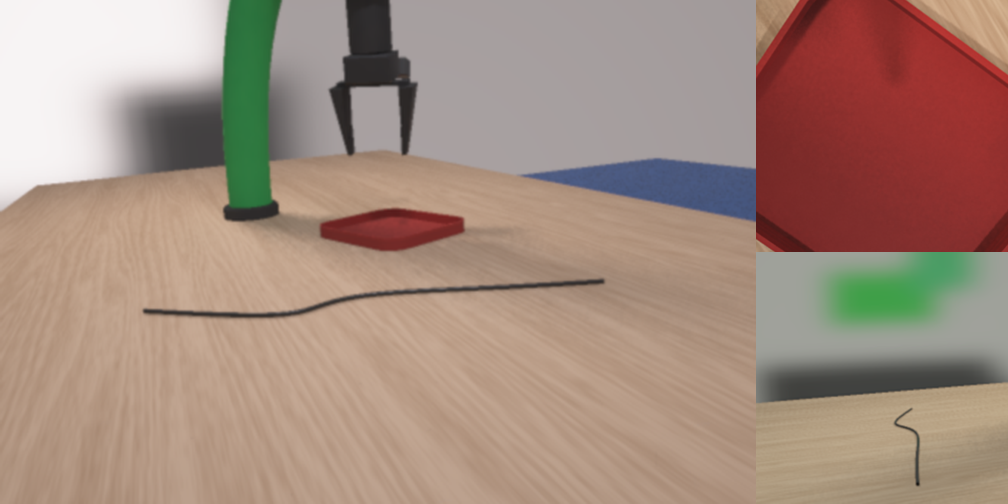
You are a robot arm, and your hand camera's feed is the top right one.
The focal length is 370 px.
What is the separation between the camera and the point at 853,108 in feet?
0.646

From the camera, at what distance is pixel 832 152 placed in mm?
201

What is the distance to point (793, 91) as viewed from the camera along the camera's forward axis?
0.194 meters

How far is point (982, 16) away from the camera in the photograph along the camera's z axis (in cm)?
19.2

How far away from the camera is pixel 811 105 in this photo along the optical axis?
0.196m

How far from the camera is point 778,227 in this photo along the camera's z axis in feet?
0.685

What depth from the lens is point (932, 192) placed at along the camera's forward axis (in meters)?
0.207

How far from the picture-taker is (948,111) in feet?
0.650
